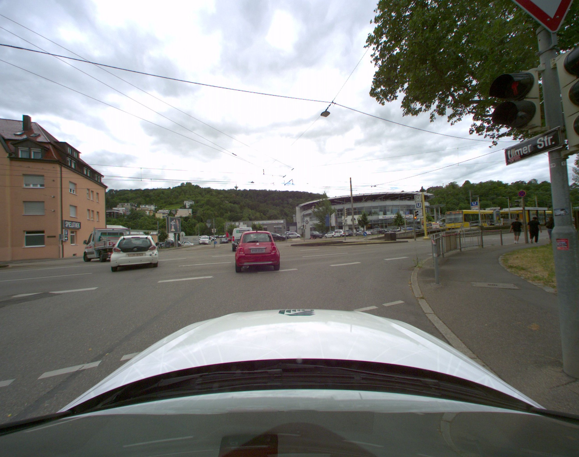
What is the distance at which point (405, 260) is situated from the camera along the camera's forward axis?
9.75m

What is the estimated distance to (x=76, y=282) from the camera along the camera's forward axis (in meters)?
6.96

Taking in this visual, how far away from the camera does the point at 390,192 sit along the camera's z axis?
227ft

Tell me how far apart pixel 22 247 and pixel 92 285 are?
103ft

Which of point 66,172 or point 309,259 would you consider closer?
point 309,259

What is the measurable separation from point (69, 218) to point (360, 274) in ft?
127

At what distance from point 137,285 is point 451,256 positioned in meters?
12.0

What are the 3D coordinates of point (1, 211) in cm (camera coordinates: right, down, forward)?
(-3287, -174, 2438)

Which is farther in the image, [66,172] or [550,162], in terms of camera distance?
[66,172]

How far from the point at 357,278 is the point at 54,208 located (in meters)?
37.0

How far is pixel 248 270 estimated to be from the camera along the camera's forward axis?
26.1 ft

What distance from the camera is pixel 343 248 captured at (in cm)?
1595

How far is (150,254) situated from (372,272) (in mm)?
8781

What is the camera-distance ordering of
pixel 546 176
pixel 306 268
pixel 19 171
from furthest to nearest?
pixel 19 171 > pixel 306 268 > pixel 546 176

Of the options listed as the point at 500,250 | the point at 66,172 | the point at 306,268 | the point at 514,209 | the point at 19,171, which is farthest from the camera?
the point at 514,209

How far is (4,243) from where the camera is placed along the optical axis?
2435 cm

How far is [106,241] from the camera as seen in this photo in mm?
13253

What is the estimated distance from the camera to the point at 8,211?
24.7 meters

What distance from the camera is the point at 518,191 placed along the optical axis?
1495 cm

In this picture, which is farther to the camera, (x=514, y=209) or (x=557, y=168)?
(x=514, y=209)

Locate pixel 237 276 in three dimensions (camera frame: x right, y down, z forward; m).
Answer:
(-1.84, 1.60, 7.15)

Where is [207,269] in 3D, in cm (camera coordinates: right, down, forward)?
(-348, 167, 873)

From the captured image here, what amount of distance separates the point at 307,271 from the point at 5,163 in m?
38.3
